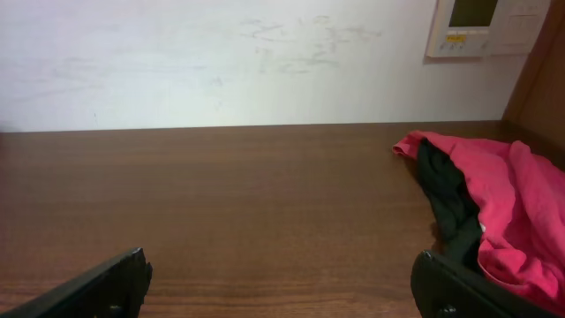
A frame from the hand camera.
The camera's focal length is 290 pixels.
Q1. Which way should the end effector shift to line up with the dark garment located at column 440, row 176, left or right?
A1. right

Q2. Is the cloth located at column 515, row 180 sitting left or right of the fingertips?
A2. right

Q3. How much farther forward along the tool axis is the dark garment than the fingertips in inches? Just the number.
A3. 11.0

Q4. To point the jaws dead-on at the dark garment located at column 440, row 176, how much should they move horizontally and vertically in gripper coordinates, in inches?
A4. right by 8.7, then down by 4.6

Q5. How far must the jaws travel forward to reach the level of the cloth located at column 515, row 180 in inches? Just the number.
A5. 9.8

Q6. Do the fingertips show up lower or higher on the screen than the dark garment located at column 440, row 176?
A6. lower

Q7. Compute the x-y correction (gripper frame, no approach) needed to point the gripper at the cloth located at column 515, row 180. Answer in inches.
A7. right by 11.8, then down by 4.2

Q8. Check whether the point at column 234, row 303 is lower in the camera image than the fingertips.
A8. yes

